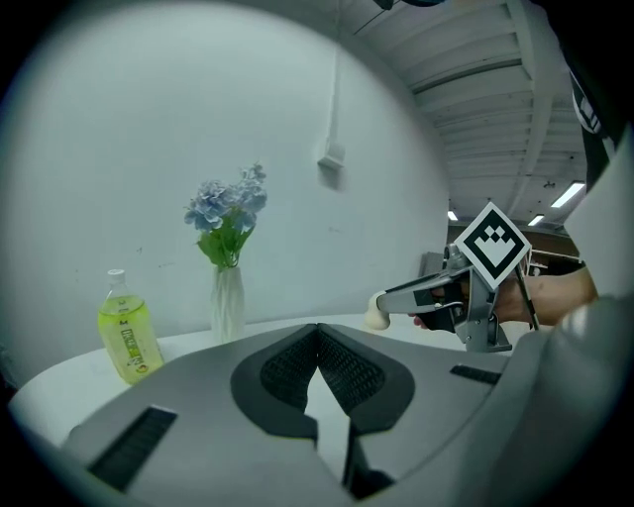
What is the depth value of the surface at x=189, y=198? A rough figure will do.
12 inches
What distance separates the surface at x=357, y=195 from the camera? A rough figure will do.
23 inches
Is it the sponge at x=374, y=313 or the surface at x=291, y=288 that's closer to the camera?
The sponge at x=374, y=313
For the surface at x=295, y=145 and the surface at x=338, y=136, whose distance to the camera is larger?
The surface at x=338, y=136
